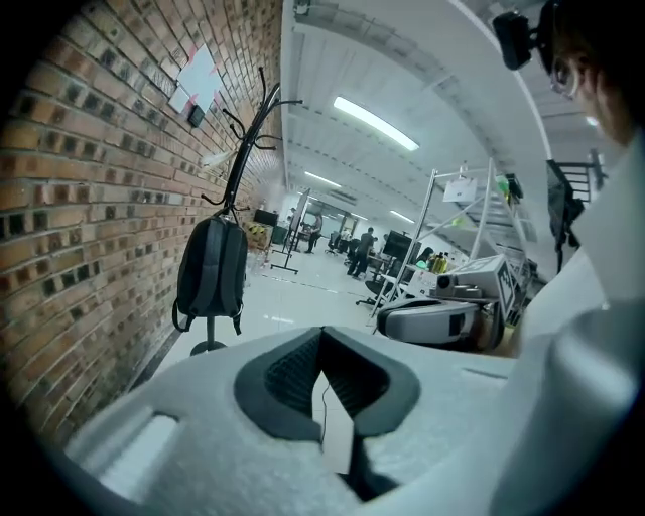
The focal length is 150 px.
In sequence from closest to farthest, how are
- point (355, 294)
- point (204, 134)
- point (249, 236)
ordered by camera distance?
point (204, 134) → point (249, 236) → point (355, 294)

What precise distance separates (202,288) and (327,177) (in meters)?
4.455

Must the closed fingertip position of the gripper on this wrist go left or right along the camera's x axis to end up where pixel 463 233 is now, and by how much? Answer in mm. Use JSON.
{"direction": "right", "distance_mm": 1272}

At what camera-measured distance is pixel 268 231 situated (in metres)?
2.228

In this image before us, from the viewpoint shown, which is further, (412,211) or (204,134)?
(412,211)

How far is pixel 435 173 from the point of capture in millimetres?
1176

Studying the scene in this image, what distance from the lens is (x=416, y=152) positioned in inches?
83.46

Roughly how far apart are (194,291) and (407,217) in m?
5.439

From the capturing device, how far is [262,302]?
1.785 meters

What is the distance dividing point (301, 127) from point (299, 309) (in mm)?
3417

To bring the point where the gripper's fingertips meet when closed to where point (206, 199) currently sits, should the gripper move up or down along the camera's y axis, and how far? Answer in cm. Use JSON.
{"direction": "up", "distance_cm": 33.3}

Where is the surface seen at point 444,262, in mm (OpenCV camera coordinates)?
(1004, 49, 1051)

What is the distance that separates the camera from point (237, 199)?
4.919ft

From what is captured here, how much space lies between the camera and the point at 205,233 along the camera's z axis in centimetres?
51.0

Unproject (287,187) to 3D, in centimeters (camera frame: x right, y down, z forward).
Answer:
(-105.0, -208.1, 430.6)

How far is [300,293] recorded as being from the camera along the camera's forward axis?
7.687 ft

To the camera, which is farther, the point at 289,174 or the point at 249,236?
the point at 289,174

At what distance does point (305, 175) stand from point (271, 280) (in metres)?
3.390

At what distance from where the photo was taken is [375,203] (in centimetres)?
446.4

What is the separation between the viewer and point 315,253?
4.575 meters

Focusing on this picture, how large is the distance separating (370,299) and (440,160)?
9.255 ft

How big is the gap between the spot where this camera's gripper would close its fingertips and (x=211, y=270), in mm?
627

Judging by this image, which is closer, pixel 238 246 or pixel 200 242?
pixel 200 242

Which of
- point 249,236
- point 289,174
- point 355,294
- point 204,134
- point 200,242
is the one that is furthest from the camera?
point 289,174

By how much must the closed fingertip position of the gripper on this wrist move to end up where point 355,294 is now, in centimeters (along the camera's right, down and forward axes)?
(65.0, 71.5, 285.3)

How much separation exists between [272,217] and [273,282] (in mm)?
1156

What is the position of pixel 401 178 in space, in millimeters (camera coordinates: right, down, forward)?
(1964, -1936, 3290)
